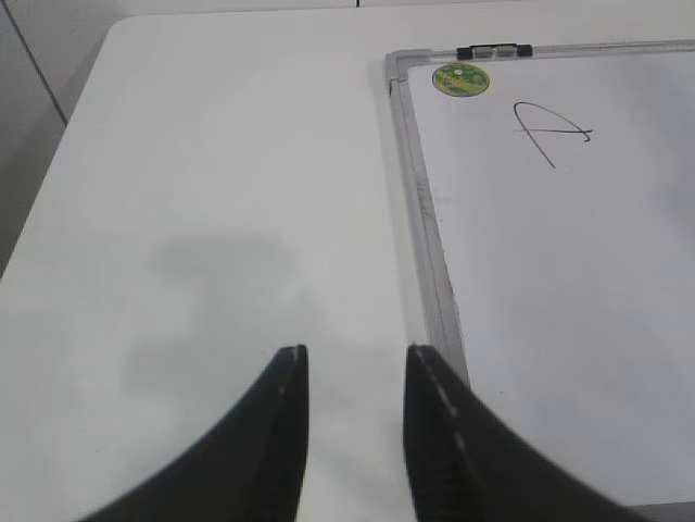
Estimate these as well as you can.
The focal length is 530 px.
How far is the white table at (217,218) from where the picture was taken, in millimeters? Roughly is fine.
Answer: 426
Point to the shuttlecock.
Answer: not in the image
